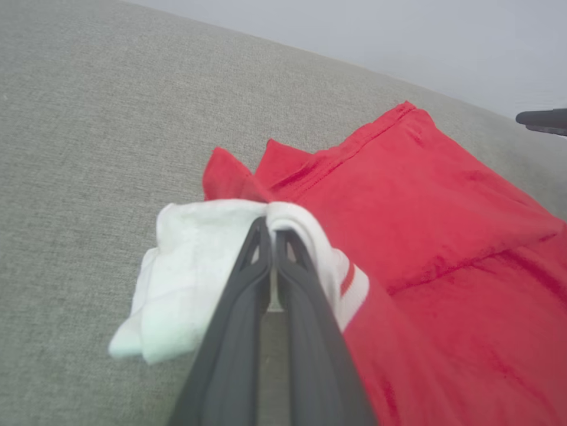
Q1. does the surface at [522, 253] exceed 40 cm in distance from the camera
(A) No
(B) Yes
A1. (A)

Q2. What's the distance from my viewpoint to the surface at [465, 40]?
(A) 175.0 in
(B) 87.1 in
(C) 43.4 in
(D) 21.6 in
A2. (D)

